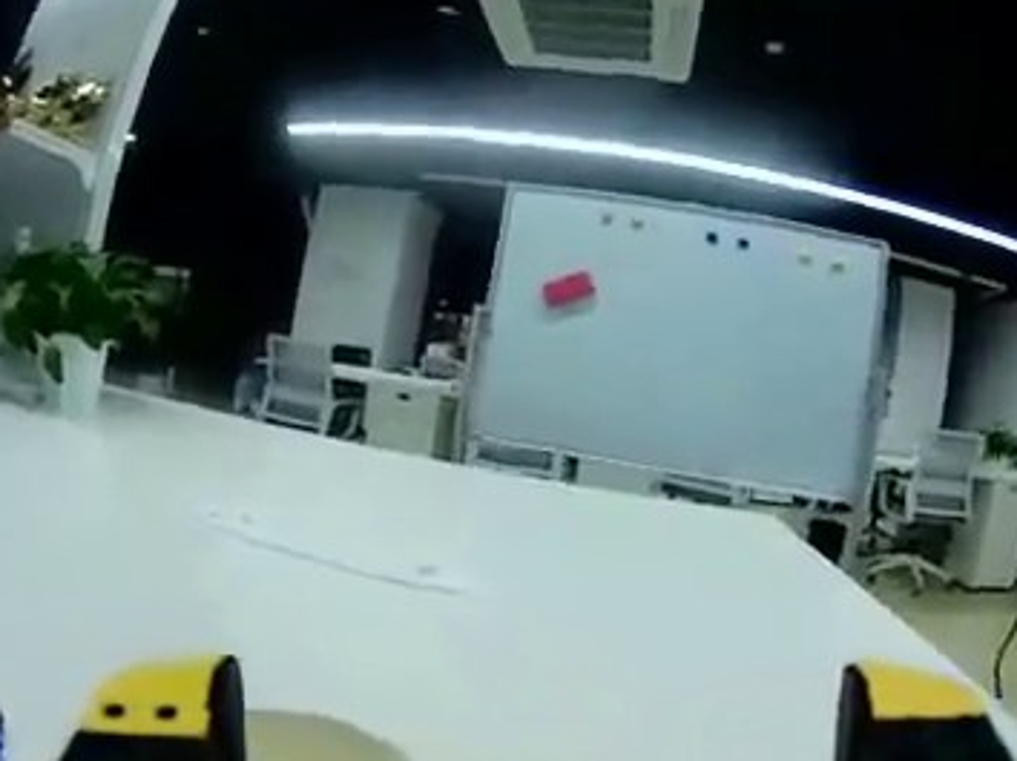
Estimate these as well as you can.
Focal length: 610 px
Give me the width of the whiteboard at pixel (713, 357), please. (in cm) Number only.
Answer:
59.0
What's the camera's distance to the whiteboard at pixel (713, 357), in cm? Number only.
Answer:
129.9
